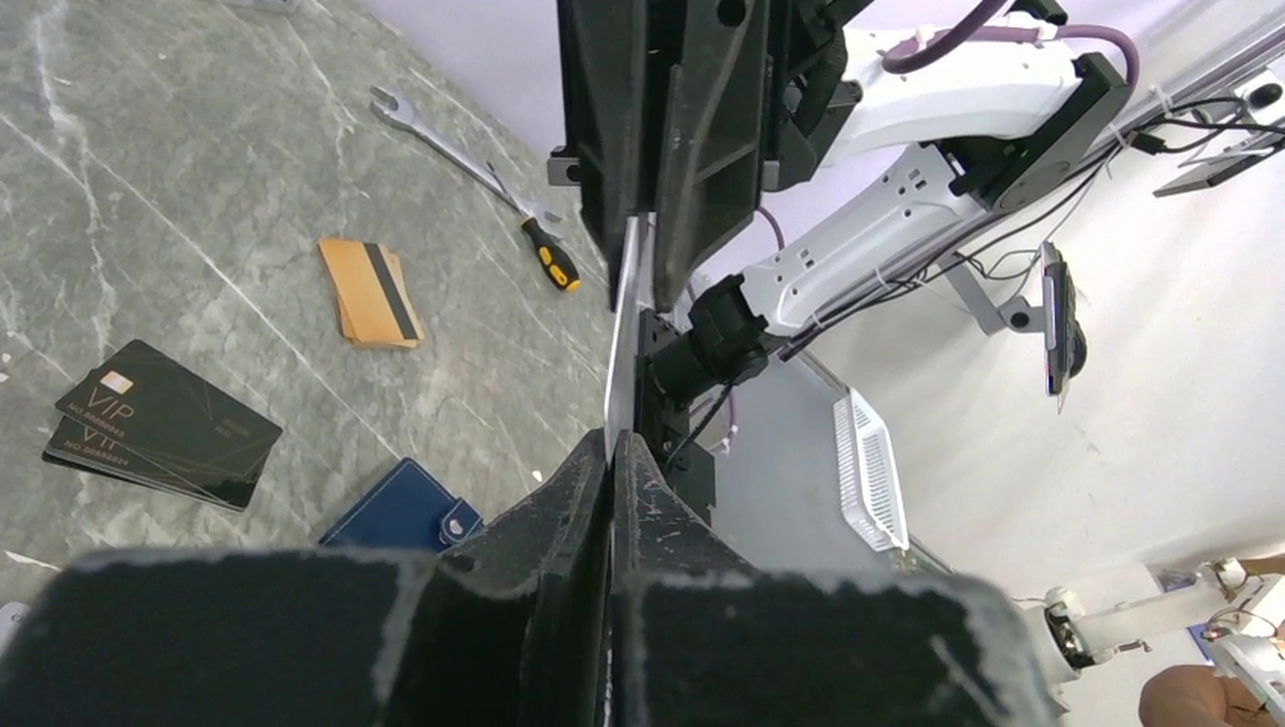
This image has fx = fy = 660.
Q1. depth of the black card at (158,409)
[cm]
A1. Depth: 32.6 centimetres.

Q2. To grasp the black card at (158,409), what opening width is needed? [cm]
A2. About 5.1 centimetres.

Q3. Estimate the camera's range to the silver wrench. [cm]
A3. Somewhere near 60.9 centimetres.

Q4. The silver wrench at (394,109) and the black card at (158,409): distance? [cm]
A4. My estimate is 38.6 centimetres.

